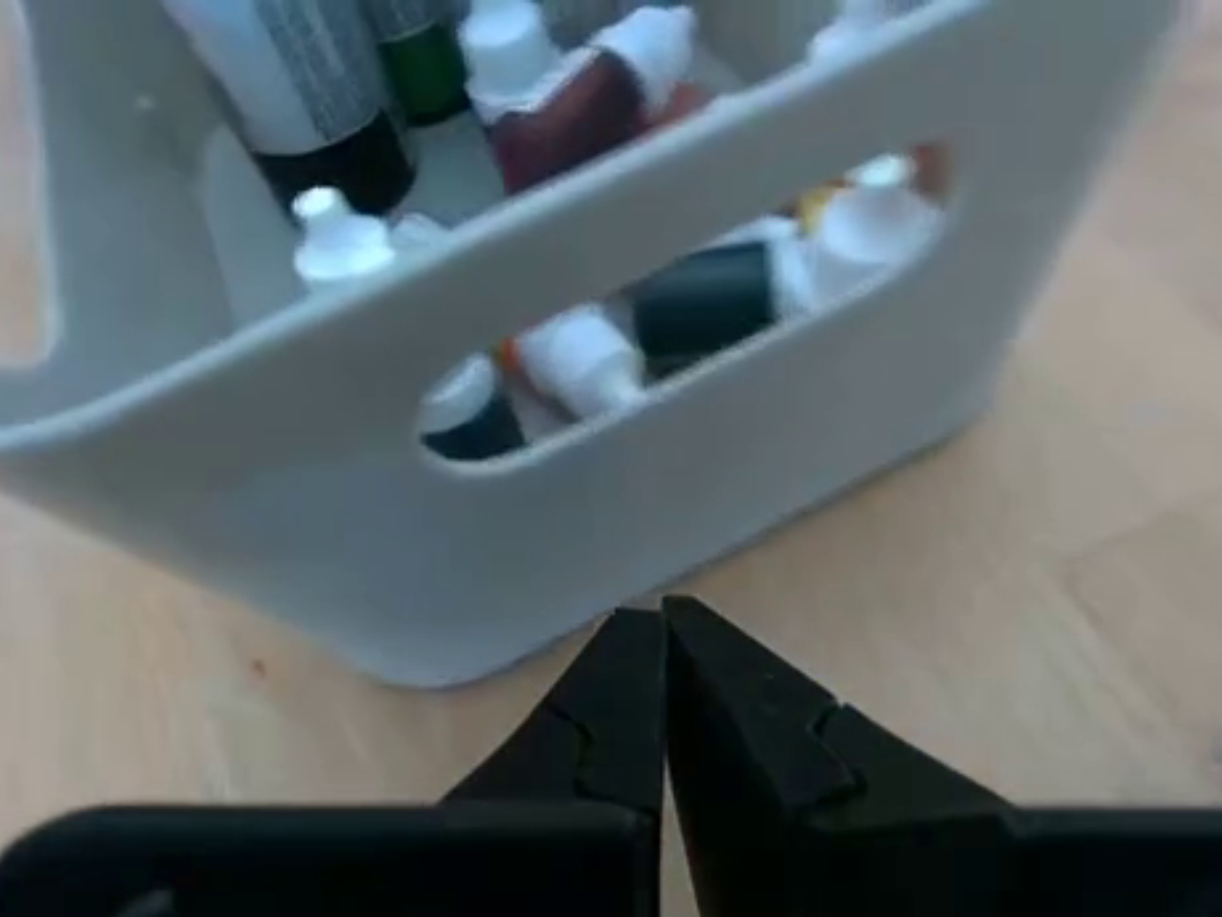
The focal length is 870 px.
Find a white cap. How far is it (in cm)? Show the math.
Position in the image: (345, 250)
Edges: (304, 242), (381, 220)
Apparent span = sqrt((381 - 304)^2 + (242 - 220)^2) = 80 px
Physical span: about 1.2 cm
Distance = focal length * physical span / apparent span = 870 * 1.2 / 80 = 13.1 cm
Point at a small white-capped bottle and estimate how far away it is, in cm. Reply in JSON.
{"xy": [581, 359], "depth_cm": 13.8}
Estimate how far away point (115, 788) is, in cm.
13.9
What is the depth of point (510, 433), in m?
0.14
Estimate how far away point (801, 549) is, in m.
0.14
